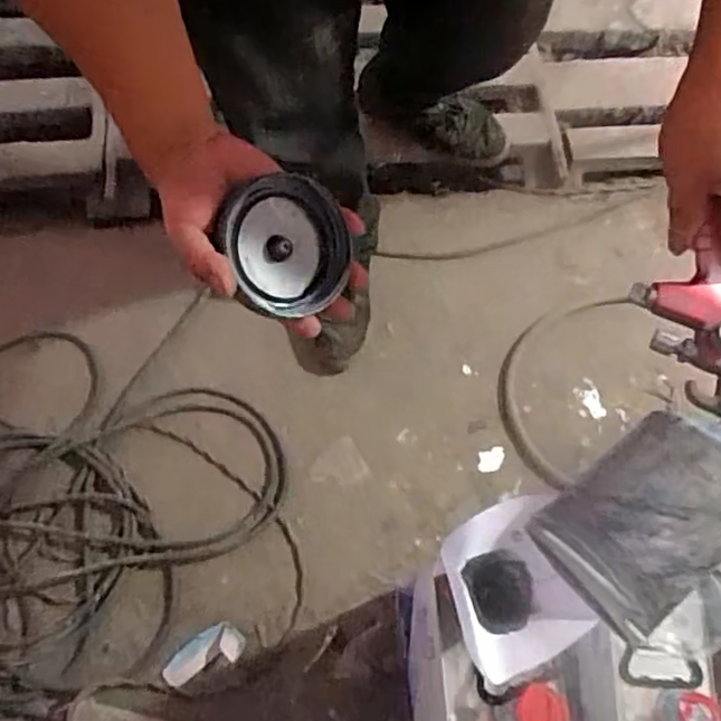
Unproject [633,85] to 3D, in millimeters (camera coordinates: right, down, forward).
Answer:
(488, -492, 1248)

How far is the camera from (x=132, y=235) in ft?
3.699

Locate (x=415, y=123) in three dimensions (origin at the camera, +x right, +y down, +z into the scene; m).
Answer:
(0.087, -0.379, 1.117)

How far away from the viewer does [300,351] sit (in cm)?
106.6

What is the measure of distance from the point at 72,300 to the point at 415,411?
55.5 cm

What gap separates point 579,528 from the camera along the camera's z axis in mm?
419

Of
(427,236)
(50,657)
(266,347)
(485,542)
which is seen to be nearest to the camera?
(485,542)

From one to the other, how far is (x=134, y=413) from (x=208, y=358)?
5.05 inches

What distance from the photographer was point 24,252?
1133 millimetres

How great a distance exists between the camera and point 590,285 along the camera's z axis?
115.0cm

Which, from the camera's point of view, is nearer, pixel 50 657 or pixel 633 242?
pixel 50 657

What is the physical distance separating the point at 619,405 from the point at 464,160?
0.457 m

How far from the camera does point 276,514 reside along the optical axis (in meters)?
0.983

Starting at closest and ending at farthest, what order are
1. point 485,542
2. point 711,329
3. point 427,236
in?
1. point 711,329
2. point 485,542
3. point 427,236

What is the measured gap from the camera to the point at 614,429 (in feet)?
3.538

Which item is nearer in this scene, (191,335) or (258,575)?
(258,575)

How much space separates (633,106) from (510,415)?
62.2 cm

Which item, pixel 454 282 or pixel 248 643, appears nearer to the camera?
pixel 248 643

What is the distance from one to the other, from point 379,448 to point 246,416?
7.71 inches

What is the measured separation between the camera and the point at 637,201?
1.205 meters

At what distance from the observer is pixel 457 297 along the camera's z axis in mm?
1134

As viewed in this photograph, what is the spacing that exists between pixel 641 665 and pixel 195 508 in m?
0.576

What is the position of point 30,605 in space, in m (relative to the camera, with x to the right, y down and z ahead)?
(-0.421, 0.311, 0.929)
